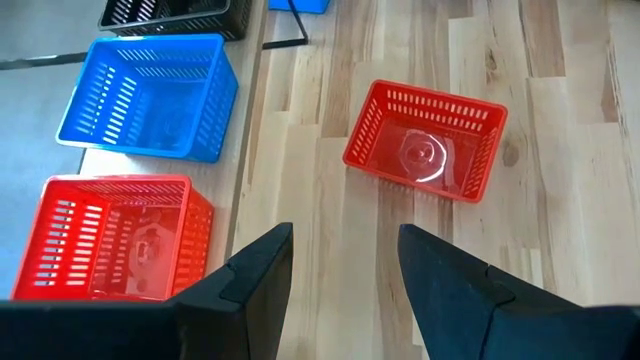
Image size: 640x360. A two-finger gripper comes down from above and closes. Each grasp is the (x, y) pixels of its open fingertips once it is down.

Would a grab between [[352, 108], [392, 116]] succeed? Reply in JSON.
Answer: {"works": true}

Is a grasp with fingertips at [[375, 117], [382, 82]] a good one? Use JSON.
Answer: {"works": false, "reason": "finger_hits_object"}

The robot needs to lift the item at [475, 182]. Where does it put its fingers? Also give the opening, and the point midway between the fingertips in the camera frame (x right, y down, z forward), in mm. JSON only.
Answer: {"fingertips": [[405, 196], [412, 176]], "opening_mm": 27, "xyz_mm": [106, 4, 400]}

